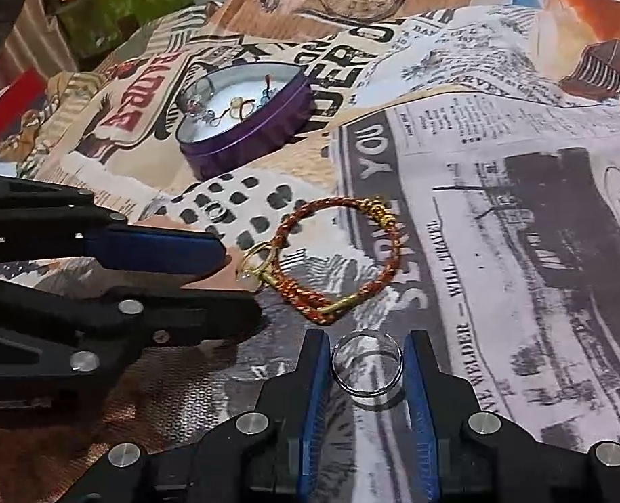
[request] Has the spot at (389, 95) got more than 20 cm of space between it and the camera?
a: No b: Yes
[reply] b
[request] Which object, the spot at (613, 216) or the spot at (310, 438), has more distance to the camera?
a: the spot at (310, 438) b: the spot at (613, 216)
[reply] b
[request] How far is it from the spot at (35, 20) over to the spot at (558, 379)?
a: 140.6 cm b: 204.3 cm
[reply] b
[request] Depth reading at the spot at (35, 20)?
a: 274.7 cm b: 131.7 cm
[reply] b
